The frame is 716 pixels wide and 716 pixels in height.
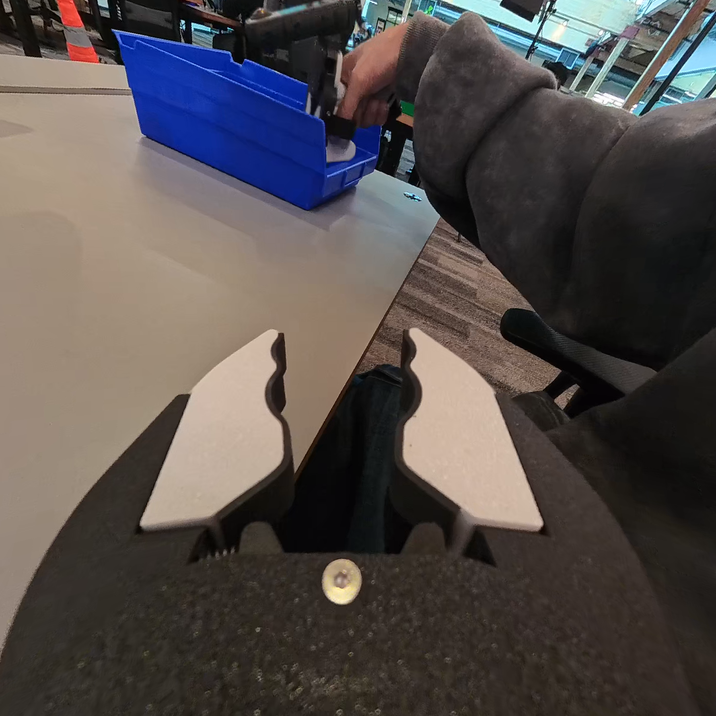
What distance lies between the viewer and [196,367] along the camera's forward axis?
202 millimetres

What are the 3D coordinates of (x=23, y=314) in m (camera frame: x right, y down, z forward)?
(-0.204, -0.027, 0.190)

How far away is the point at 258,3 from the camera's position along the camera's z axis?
248.9 cm

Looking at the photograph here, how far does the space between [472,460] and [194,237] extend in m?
0.322

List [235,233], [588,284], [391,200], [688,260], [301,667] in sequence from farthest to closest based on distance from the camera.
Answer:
[391,200] > [235,233] > [588,284] > [688,260] > [301,667]

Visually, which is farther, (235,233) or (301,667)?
(235,233)

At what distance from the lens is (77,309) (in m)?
0.204

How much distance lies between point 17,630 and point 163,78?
527mm

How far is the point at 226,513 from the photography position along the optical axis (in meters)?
0.061

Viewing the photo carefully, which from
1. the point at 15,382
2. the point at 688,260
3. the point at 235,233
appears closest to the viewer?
the point at 15,382

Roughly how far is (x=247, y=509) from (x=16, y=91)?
27.15 inches

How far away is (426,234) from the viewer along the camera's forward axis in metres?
0.490

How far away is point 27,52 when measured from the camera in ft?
6.301

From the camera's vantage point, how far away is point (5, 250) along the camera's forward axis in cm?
22.0

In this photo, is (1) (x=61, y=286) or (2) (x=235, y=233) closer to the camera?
(1) (x=61, y=286)

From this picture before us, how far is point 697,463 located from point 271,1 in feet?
11.617

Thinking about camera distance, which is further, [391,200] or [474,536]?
[391,200]

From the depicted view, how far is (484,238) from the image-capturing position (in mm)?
378

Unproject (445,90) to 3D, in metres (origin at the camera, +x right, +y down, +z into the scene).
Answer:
(0.089, -0.273, 0.332)

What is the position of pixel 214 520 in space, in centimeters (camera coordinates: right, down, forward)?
(-2.7, 3.0, 6.0)

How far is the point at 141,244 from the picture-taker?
27.1 centimetres

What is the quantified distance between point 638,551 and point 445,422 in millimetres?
197

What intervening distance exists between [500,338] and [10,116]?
5.994 feet
